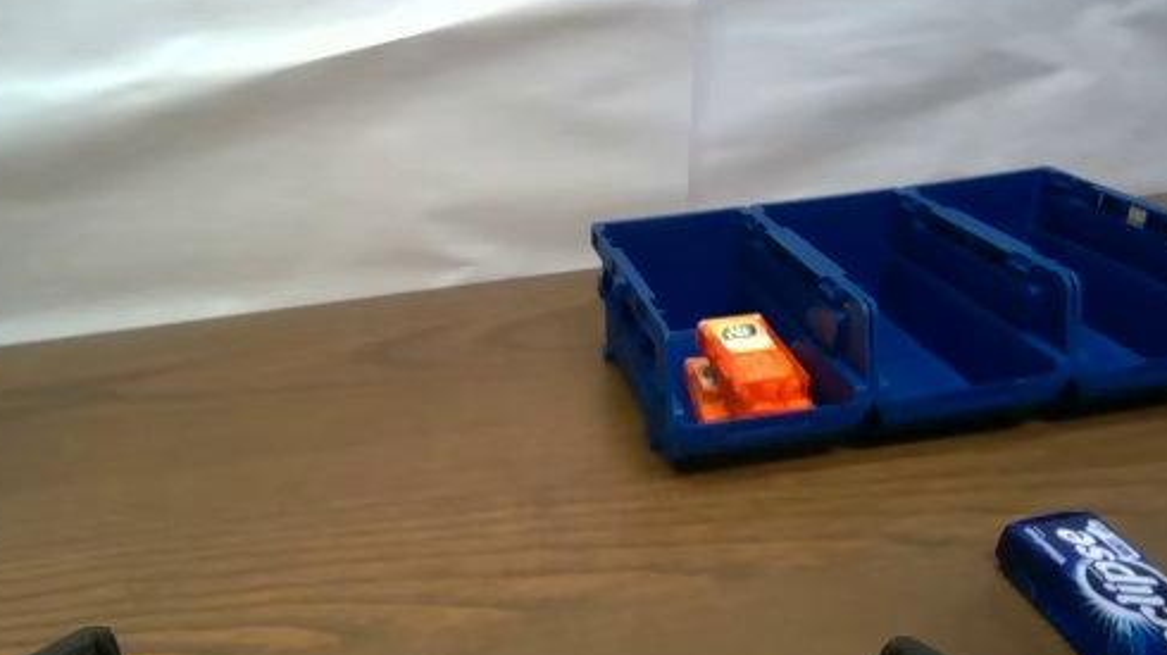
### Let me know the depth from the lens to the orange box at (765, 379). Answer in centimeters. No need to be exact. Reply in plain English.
Measured from the camera, the orange box at (765, 379) is 38 centimeters away.

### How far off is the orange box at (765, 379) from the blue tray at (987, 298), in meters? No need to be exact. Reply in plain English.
The segment joining the blue tray at (987, 298) and the orange box at (765, 379) has a length of 0.14 meters.

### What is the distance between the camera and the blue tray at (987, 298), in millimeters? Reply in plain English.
The blue tray at (987, 298) appears at a camera distance of 407 millimeters.

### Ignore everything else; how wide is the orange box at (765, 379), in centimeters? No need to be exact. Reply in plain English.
Width-wise, the orange box at (765, 379) comes in at 4 centimeters.

